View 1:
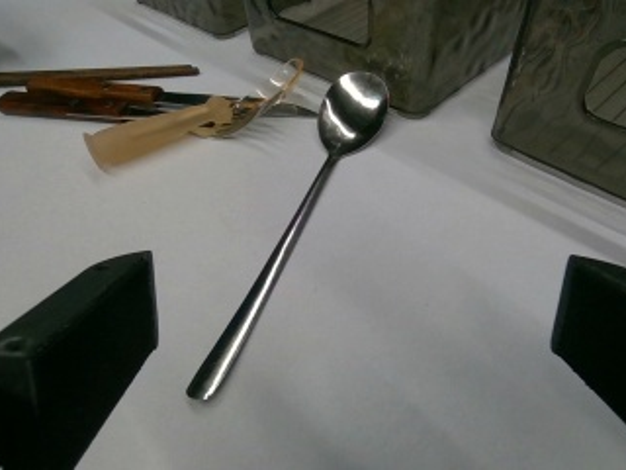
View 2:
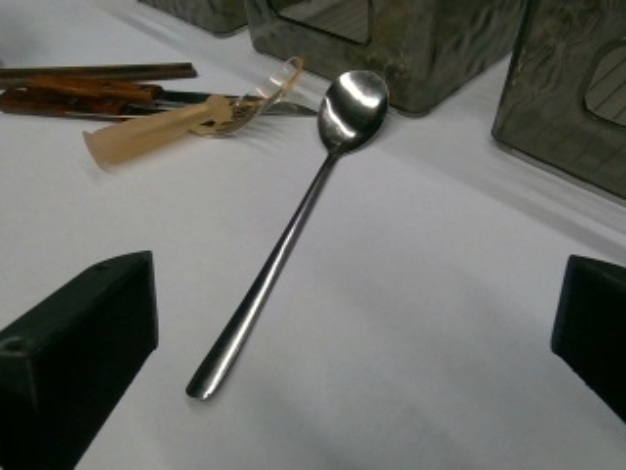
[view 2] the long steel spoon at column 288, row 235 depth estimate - 186 mm
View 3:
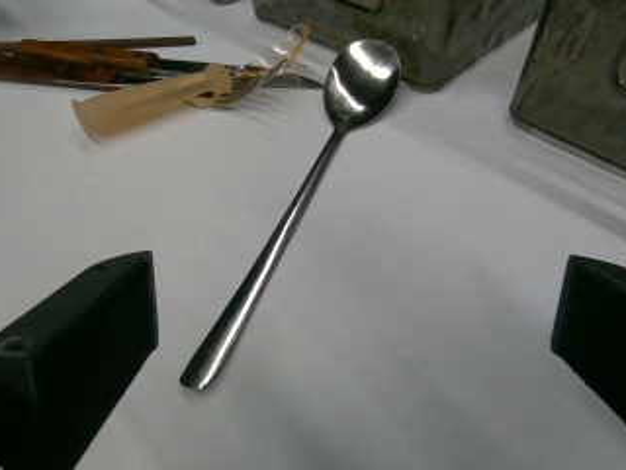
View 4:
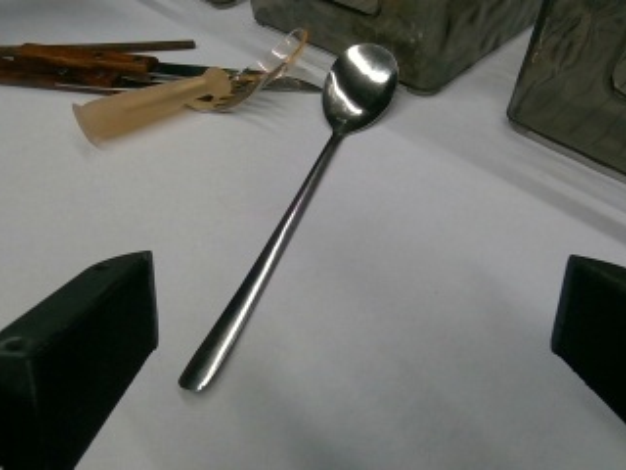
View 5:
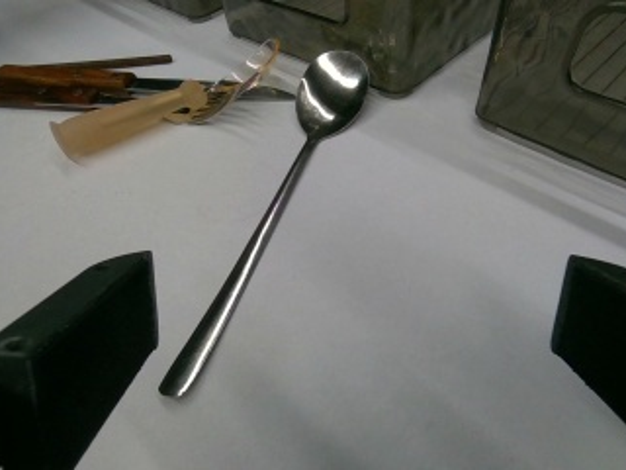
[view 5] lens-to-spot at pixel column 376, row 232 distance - 169 mm
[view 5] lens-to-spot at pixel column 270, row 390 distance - 133 mm
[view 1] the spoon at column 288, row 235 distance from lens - 186 mm
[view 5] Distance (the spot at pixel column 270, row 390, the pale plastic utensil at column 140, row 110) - 164 mm
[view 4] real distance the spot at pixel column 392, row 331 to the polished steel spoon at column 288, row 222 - 62 mm
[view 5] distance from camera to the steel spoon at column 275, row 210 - 183 mm
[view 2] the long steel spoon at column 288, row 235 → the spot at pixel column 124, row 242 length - 77 mm
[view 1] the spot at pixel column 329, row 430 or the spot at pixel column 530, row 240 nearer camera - The spot at pixel column 329, row 430
